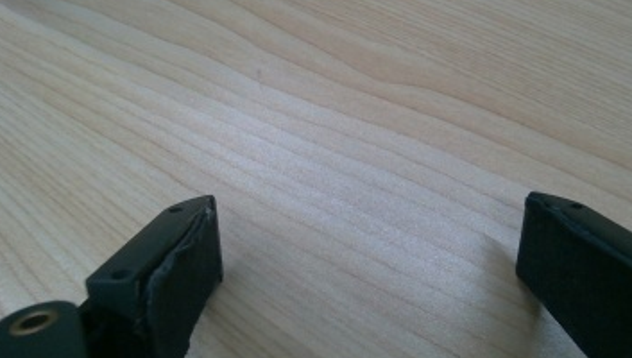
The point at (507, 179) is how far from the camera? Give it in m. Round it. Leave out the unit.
0.11
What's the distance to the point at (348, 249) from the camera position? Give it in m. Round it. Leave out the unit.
0.11
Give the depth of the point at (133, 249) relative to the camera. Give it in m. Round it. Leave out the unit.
0.07
